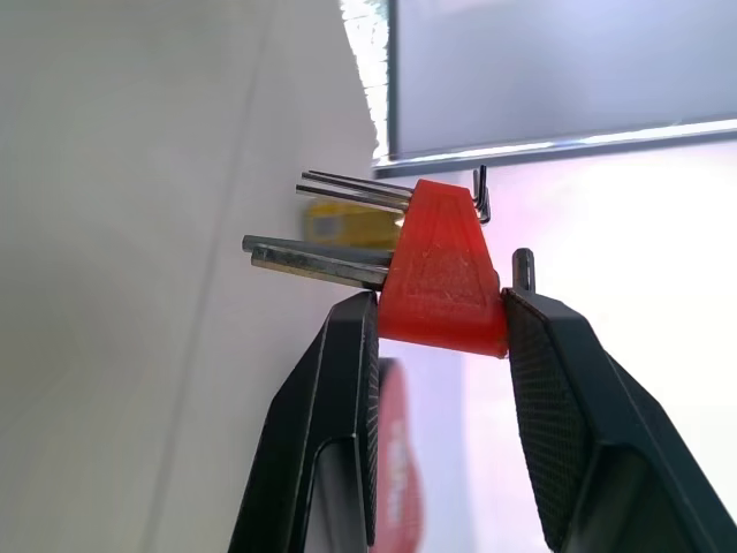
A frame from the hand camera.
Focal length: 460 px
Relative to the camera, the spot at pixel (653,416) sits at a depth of 0.06 m.
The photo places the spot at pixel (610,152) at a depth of 0.86 m.
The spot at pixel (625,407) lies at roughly 0.06 m from the camera.
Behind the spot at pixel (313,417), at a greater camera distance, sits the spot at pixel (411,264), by 0.04 m.
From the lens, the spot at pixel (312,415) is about 0.07 m away.
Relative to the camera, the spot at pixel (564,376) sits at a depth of 0.07 m.
